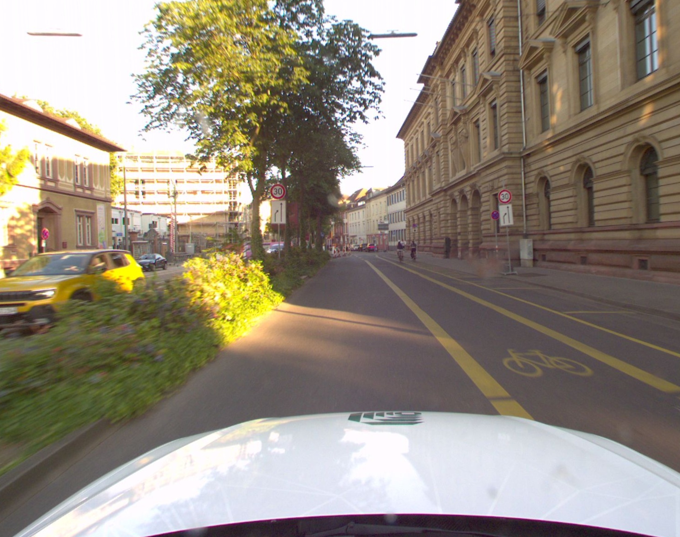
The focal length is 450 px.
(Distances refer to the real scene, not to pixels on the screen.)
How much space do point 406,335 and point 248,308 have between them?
11.3 feet

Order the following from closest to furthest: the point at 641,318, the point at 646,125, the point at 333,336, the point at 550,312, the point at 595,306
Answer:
the point at 333,336 → the point at 641,318 → the point at 550,312 → the point at 595,306 → the point at 646,125

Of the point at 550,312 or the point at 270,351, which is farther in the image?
the point at 550,312

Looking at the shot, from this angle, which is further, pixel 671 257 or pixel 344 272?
pixel 344 272

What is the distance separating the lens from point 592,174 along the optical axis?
16.7m

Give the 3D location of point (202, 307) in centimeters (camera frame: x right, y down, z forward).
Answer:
(-203, 57, 704)

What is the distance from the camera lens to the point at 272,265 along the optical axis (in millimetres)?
14631

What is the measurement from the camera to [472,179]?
28.7m

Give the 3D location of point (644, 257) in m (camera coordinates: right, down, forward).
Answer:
(9.69, -0.31, 13.34)

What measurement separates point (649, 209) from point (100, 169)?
38792 mm

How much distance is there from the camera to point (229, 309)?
7.56m

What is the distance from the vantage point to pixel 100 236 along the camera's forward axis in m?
37.9

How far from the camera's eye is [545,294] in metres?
12.2

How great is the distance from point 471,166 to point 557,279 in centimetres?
1576

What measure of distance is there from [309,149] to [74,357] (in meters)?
16.8

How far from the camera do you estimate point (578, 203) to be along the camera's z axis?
683 inches

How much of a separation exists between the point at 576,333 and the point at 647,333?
1.19 meters

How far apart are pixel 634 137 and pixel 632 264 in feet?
13.3

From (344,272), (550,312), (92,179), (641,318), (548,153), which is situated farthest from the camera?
(92,179)

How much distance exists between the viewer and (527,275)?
57.0ft

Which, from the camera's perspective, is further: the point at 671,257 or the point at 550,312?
the point at 671,257

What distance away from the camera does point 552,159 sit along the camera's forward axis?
1895 cm

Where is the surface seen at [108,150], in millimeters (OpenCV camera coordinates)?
(-19282, -9852, 39146)
